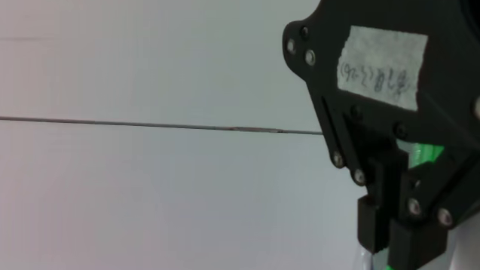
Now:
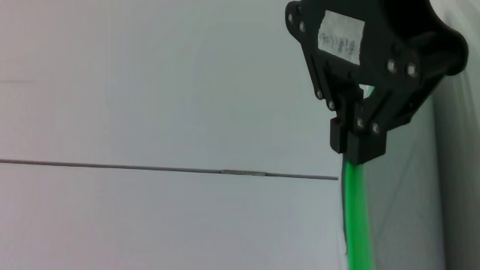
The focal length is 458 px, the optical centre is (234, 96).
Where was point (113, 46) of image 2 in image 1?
[122, 0]
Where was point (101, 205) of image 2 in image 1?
[115, 161]
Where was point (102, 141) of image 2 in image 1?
[114, 98]
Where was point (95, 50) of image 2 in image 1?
[104, 5]
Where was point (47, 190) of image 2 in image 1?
[60, 147]
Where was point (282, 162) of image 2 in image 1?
[296, 118]
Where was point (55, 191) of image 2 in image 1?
[69, 148]
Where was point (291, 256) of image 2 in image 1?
[305, 210]
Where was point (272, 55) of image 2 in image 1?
[286, 8]
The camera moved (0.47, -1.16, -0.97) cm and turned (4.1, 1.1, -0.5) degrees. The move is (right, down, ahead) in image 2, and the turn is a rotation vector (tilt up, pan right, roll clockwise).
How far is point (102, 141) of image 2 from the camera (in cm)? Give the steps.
Same point in image 1: (114, 98)
Lens distortion: small
Without the rotation = (114, 98) rotated by (-4.1, -1.1, 0.5) degrees = (104, 130)
Disparity in y = 130 - 141 = -11 px
Pixels from centre = 130 - 96 = 34 px
Depth = (focal length * move down - pixels from centre * move ahead) / disparity = (458 * (-1.16) - 34 * (-0.97)) / (-11) = (-531.28 - (-32.98)) / (-11) = -498.3 / (-11) = 45.3 cm
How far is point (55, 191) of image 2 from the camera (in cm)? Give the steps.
Same point in image 1: (69, 148)
Lens distortion: small
Without the rotation = (69, 148) rotated by (-4.1, -1.1, 0.5) degrees = (57, 181)
Disparity in y = 181 - 191 = -10 px
Pixels from centre = 181 - 96 = 85 px
Depth = (focal length * move down - pixels from centre * move ahead) / disparity = (458 * (-1.16) - 85 * (-0.97)) / (-10) = (-531.28 - (-82.45)) / (-10) = -448.83 / (-10) = 44.9 cm
